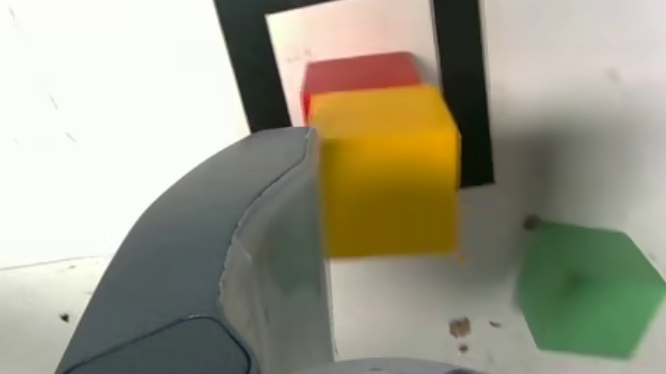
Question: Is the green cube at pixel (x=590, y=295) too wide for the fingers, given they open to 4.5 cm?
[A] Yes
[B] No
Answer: A

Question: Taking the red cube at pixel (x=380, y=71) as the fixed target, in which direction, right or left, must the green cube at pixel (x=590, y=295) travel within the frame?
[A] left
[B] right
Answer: A

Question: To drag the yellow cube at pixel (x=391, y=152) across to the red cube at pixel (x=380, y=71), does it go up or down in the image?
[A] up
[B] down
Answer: A

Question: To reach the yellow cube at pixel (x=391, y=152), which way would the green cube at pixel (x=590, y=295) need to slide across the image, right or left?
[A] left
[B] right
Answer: A

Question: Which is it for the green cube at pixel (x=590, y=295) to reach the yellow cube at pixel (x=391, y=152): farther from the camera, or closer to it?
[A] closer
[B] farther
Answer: A

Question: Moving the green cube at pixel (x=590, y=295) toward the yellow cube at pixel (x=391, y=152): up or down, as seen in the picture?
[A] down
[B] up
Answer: B

